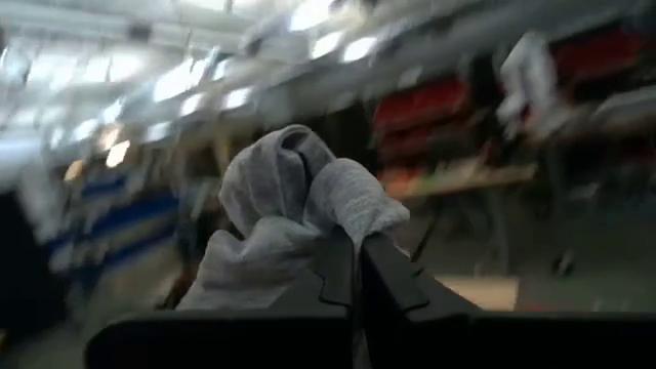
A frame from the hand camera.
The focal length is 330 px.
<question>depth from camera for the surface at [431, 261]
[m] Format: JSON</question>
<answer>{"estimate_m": 2.96}</answer>
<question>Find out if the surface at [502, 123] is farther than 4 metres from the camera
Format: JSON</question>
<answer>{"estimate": false}</answer>
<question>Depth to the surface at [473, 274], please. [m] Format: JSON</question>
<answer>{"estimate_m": 2.57}</answer>
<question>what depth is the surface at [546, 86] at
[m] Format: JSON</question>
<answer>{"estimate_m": 2.07}</answer>
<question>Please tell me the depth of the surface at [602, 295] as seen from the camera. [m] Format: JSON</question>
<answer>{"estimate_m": 1.91}</answer>
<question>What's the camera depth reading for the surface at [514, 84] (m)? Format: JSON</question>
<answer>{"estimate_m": 2.20}</answer>
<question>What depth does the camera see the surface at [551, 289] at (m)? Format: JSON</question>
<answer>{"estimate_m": 2.10}</answer>
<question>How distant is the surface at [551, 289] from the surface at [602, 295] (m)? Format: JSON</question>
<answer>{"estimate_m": 0.25}</answer>
